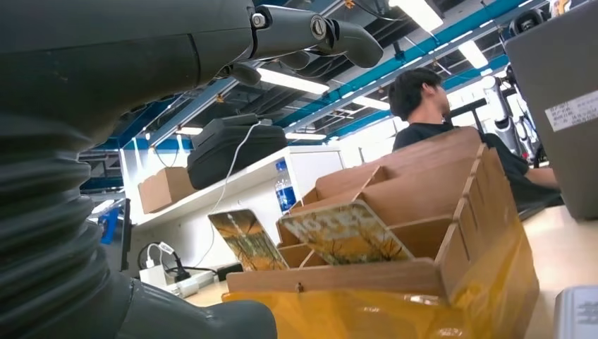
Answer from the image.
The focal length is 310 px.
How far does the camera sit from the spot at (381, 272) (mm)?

152 millimeters

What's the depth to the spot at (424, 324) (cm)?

13.8 centimeters

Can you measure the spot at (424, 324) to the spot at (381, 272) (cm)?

2.9 centimeters

